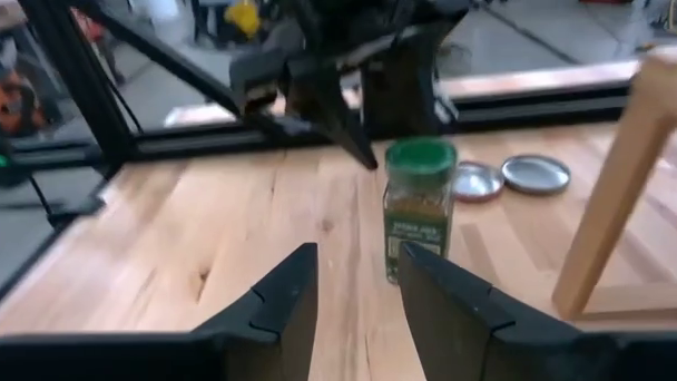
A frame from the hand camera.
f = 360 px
**Question:** If a left-to-right scan line sweeps across the photo, does it pass the gripper before or after the green-capped spice jar?
**Answer:** before

**Question:** Is the claim 'the small round dish at [538, 176] is not on the left side of the photo' correct?
**Answer:** yes

